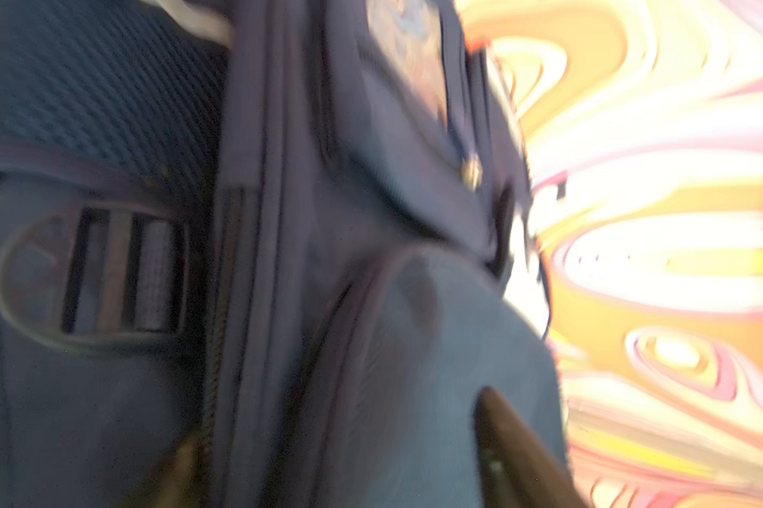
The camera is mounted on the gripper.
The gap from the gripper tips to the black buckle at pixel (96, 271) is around 3 inches.
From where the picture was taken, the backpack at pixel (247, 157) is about 3 inches away.
